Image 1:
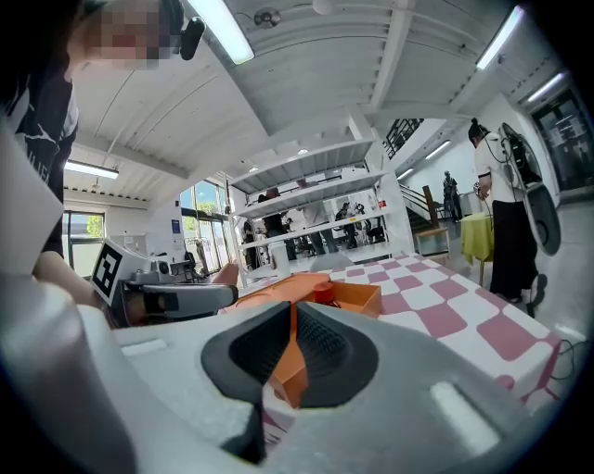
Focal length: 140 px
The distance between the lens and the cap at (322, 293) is 0.19 m.
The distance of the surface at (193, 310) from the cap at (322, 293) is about 0.16 m.
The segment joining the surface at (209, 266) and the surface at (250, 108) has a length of 5.31 m.
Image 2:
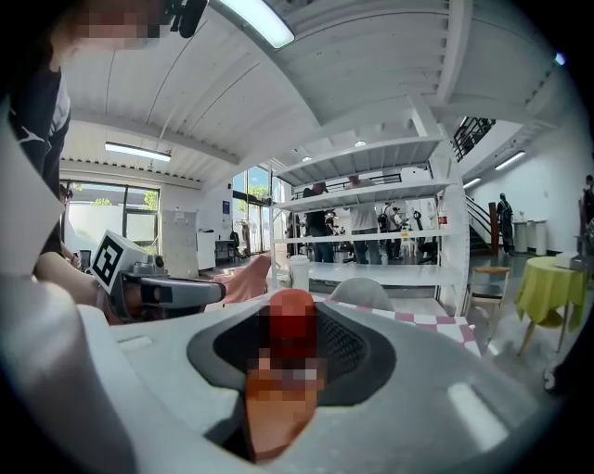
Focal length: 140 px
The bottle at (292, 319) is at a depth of 0.08 m.
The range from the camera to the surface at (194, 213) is 3.22 m.
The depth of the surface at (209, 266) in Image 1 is 4.88 m.
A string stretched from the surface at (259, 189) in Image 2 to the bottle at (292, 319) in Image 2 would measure 6.75 m.
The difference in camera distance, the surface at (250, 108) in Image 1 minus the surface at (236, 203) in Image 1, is -5.93 m.
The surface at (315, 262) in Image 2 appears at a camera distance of 1.95 m.
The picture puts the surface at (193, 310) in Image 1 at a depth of 0.11 m.
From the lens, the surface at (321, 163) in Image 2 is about 1.45 m away.
